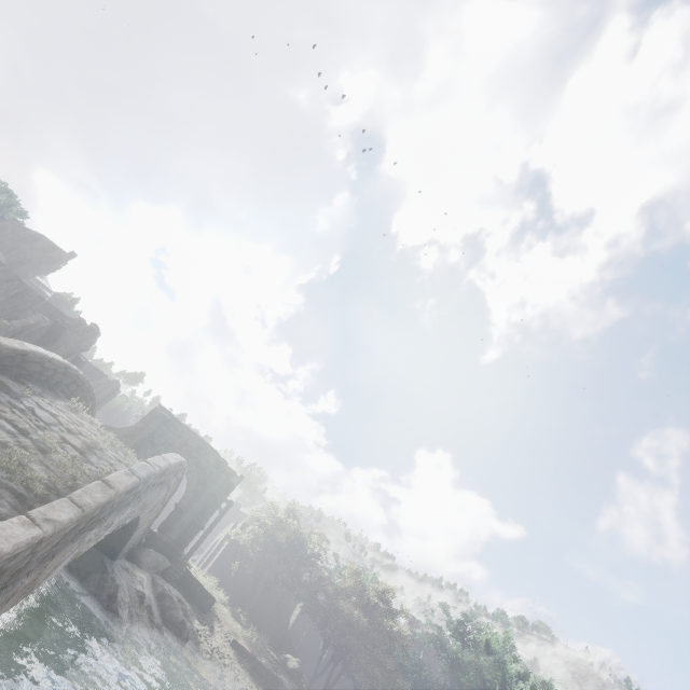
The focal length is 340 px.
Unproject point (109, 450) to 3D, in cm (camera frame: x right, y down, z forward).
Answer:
(-536, 239, 784)

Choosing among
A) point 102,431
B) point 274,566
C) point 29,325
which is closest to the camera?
point 102,431

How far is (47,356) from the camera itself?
25.6 ft

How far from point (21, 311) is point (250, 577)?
110 ft

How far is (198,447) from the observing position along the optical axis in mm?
23031

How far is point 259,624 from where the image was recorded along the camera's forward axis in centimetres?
3341

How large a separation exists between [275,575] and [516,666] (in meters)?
19.2

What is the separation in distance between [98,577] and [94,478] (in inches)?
293

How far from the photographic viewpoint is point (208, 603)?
19438 millimetres

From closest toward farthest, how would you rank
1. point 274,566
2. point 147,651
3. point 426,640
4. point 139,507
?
point 139,507, point 147,651, point 274,566, point 426,640

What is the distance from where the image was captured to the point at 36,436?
6.18 metres

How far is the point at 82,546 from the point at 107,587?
7023 mm

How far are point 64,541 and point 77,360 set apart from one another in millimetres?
32624

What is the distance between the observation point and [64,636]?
375 inches

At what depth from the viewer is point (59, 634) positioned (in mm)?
9469

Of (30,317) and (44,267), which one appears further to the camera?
(44,267)

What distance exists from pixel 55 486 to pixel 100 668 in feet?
28.6

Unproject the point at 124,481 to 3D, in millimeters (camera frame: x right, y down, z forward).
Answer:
(-3645, 2255, 5703)

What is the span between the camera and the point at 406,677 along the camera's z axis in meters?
29.7

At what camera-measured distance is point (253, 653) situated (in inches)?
802

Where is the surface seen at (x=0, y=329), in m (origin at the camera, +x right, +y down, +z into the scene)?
(-21.28, -0.97, 21.31)

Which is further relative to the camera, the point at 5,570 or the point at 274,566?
the point at 274,566
